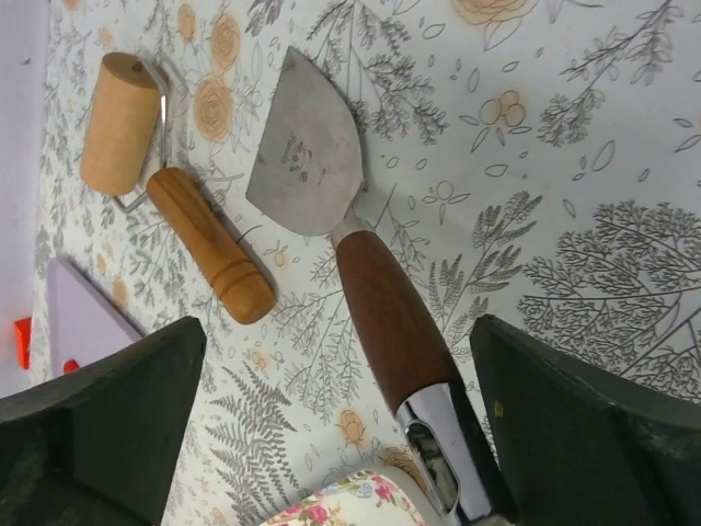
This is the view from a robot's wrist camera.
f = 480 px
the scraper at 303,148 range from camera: 0.25 meters.
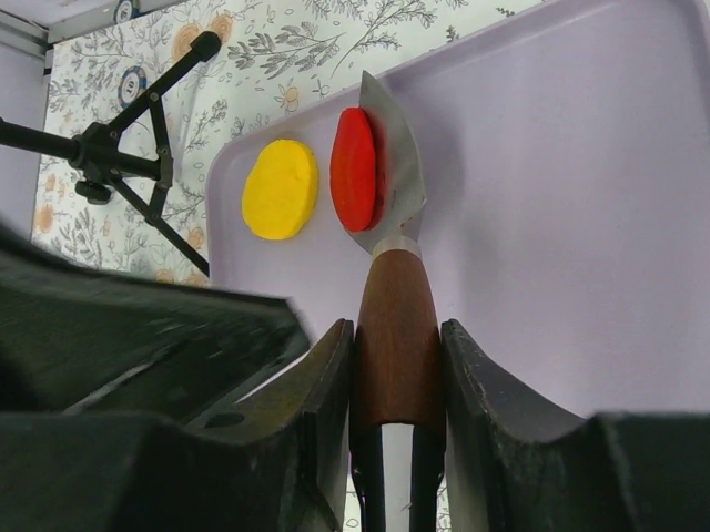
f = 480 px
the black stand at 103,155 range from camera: 0.34 meters.
